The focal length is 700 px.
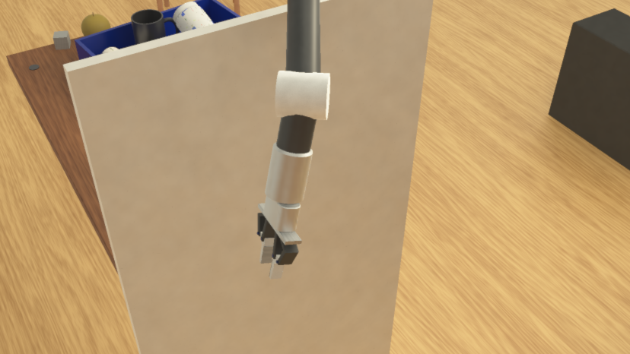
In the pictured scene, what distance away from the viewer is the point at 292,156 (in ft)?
2.894

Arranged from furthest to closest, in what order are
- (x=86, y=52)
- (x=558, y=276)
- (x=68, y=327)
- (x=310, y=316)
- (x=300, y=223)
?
(x=558, y=276)
(x=68, y=327)
(x=86, y=52)
(x=310, y=316)
(x=300, y=223)

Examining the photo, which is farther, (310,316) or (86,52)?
(86,52)

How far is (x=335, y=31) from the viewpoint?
1093mm

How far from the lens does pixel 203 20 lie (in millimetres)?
1687

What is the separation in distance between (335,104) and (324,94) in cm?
33.9

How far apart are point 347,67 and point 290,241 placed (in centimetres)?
37.0

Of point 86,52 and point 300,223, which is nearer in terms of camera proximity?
point 300,223

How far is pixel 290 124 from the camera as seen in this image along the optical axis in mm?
872

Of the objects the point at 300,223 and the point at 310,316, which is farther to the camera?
the point at 310,316

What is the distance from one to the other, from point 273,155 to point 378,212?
22.50 inches

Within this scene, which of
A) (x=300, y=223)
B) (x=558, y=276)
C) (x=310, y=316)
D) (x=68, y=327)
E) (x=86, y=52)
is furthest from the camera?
(x=558, y=276)

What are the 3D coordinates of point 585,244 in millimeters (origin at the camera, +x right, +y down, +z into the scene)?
(987, 249, 2560)

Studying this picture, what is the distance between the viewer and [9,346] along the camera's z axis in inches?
87.32

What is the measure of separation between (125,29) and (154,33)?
0.343ft

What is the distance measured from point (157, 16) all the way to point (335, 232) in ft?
2.445

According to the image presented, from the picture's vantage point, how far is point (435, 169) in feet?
9.455

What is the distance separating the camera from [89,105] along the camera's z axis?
3.084 feet

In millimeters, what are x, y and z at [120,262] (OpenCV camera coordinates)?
(-311, 137, 1133)

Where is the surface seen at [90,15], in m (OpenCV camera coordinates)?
(-0.571, -0.412, 1.800)

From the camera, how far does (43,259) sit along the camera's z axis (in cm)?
249.6

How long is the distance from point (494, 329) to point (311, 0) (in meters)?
1.629

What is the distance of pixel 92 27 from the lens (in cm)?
178.4
